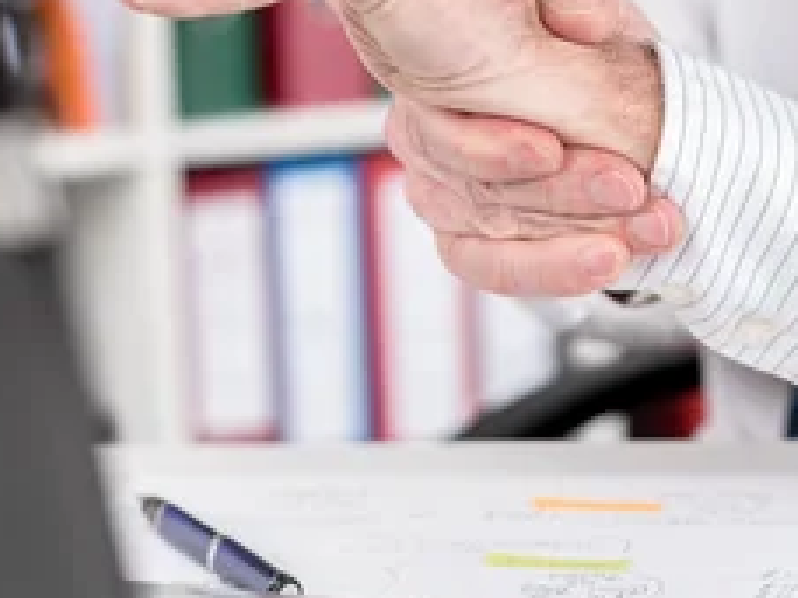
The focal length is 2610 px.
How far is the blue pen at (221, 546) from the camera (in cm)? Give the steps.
Edges: (141, 498), (293, 596)
Actual span parallel to the image plane ~ 7.0 cm
Span in the image = sqrt((293 - 141)**2 + (596 - 498)**2) = 181 px
Depth = focal length * actual span / span in the image = 2610 * 7.0 / 181 = 100.9 cm
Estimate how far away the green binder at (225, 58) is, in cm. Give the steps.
Edges: (220, 16), (220, 114)
Actual span parallel to the image plane ~ 9.6 cm
Span in the image = 114 - 16 = 98 px
Depth = focal length * actual span / span in the image = 2610 * 9.6 / 98 = 255.7 cm
